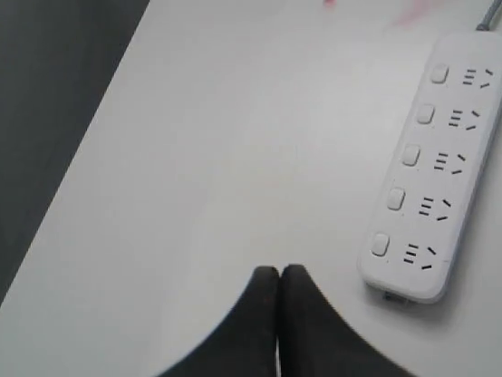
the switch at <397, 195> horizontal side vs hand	right
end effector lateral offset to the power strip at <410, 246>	right by 10.7 cm
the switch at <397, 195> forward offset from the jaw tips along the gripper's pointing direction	25.8 cm
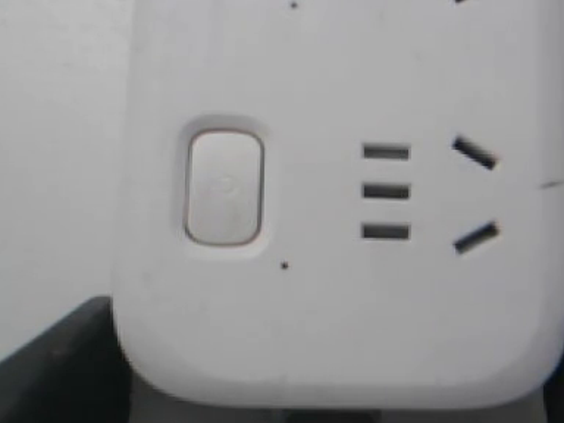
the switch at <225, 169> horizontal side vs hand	left
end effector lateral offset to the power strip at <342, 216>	left by 0.1 cm
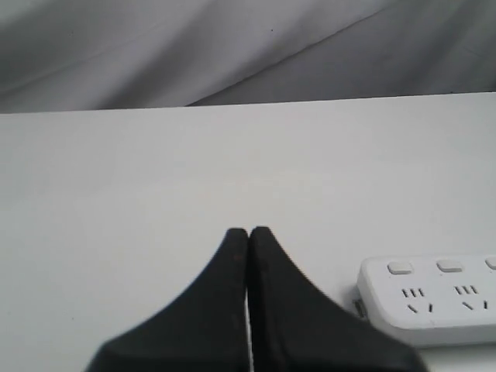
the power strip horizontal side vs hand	right
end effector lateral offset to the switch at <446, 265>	right by 16.5 cm
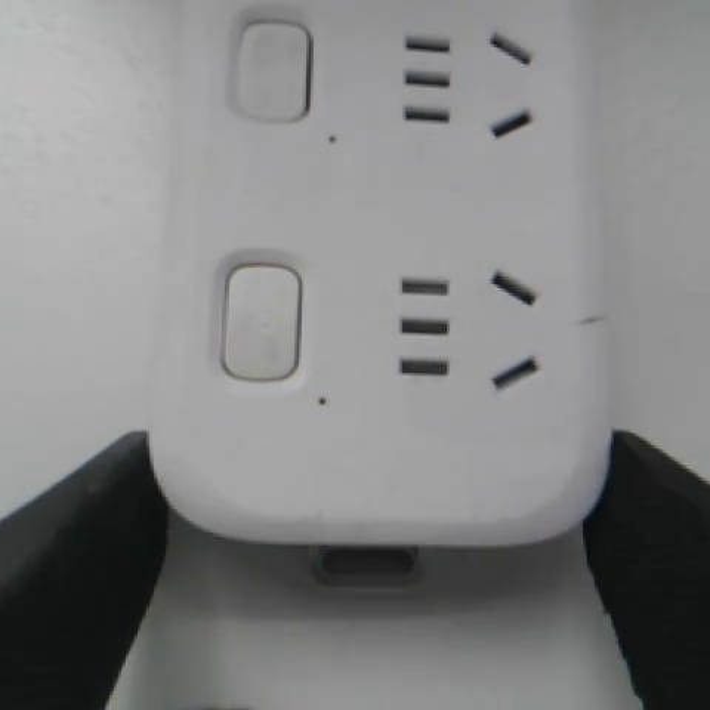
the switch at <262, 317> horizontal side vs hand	left
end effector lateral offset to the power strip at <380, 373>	left by 0.1 cm
